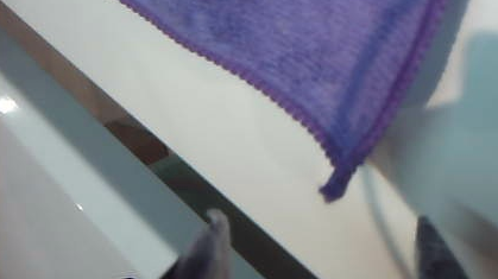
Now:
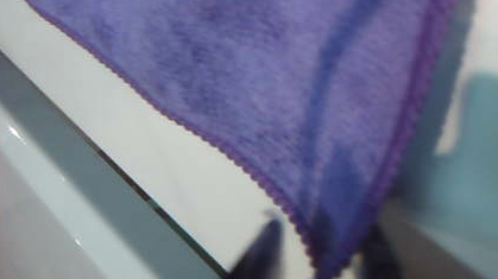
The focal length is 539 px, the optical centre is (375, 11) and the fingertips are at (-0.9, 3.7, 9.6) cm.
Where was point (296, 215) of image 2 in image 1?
[315, 126]
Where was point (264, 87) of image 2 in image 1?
[290, 11]
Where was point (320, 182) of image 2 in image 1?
[340, 94]
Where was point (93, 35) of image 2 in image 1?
out of view
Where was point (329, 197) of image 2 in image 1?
[349, 104]
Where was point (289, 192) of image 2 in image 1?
[308, 107]
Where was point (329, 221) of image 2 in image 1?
[349, 125]
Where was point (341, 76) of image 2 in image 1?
out of view
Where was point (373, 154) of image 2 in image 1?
[396, 56]
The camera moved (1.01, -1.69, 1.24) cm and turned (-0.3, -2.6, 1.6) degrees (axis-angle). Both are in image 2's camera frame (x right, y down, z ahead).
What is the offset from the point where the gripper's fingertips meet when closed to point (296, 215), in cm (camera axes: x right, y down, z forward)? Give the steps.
Match in image 1: (315, 126)
Lens distortion: small
Without the rotation = (315, 126) rotated by (0.3, 2.6, -1.6) degrees = (343, 124)
Shift in y = 124 - 215 = -91 px
Pixels from centre = 124 - 11 = 113 px
Depth = (focal length * move down - pixels from centre * move ahead) / shift = (539 * (-1.69) - 113 * 1.24) / (-91) = (-910.91 - 140.12) / (-91) = -1051.03 / (-91) = 11.5 cm
Right of the camera = (x - centre x) * depth / focal length = (296 - 375) * 11.5 / 539 = -1.7 cm
Down from the camera = (y - centre y) * depth / focal length = (215 - 11) * 11.5 / 539 = 4.4 cm
Offset = (right, down, depth) - fingertips = (-1.7, 4.4, 11.5) - (-0.9, 3.7, 9.6) = (-0.8, 0.7, 1.9) cm
If I closed now, would that point be between the fingertips? maybe
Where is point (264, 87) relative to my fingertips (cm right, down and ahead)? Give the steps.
Match in image 1: (290, 11)
Lens distortion: small
Without the rotation = (290, 11) rotated by (0.3, 2.6, -1.6) degrees = (315, 10)
Shift in y = 10 - 87 = -77 px
Pixels from centre = 10 - 11 = -1 px
Depth = (focal length * move down - pixels from centre * move ahead) / shift = (539 * (-1.69) - (-1) * 1.24) / (-77) = (-910.91 - (-1.24)) / (-77) = -909.67 / (-77) = 11.8 cm
Right of the camera = (x - centre x) * depth / focal length = (264 - 375) * 11.8 / 539 = -2.4 cm
Down from the camera = (y - centre y) * depth / focal length = (87 - 11) * 11.8 / 539 = 1.7 cm
Offset = (right, down, depth) - fingertips = (-2.4, 1.7, 11.8) - (-0.9, 3.7, 9.6) = (-1.5, -2.0, 2.2) cm
If I closed now, would that point be between the fingertips? no
